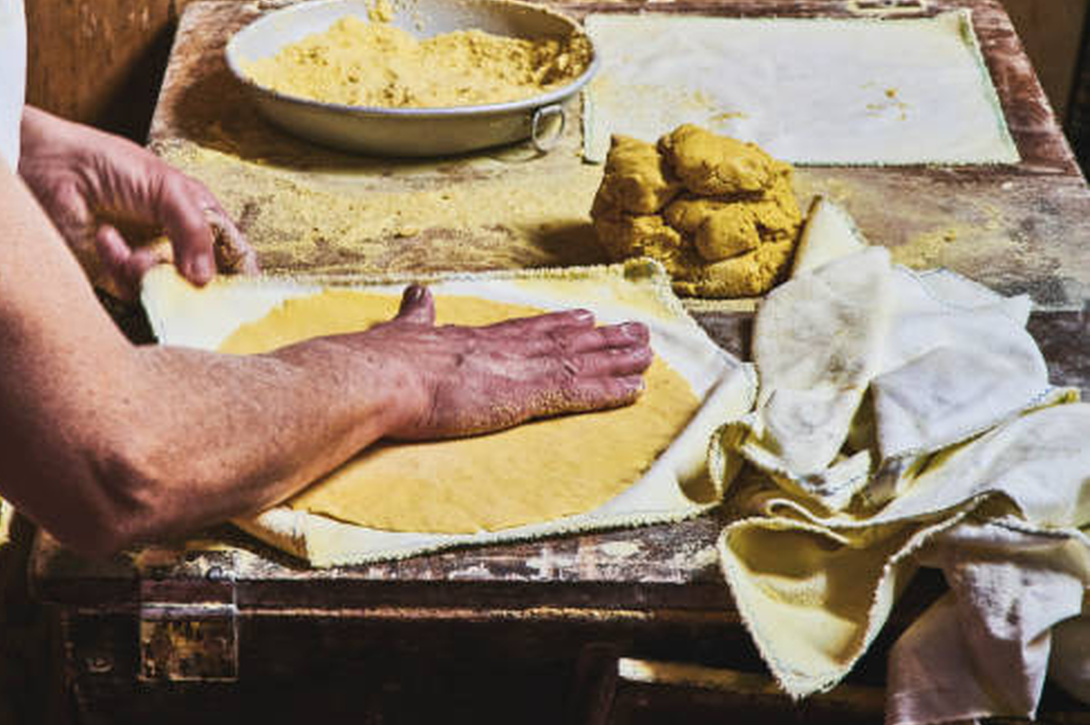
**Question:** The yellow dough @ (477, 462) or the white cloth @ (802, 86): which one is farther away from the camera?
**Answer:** The white cloth

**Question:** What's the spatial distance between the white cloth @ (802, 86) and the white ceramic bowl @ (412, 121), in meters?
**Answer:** Approx. 0.37 meters

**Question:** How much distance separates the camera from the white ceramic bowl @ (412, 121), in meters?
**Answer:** Approx. 1.53 meters

